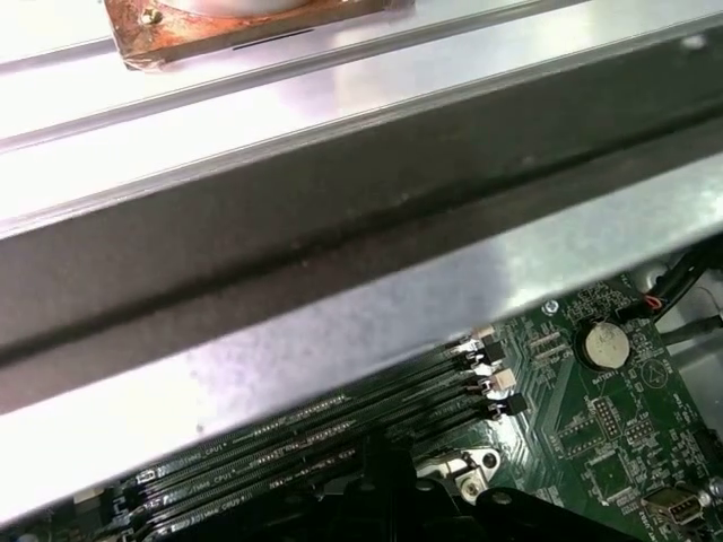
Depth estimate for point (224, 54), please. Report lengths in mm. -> 229 mm.
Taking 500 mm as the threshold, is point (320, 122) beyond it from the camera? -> No.
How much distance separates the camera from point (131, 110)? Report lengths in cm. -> 21.5 cm.
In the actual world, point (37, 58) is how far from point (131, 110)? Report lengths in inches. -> 2.1 in.
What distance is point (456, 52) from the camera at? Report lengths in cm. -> 24.2 cm.
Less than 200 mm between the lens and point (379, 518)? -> Yes.
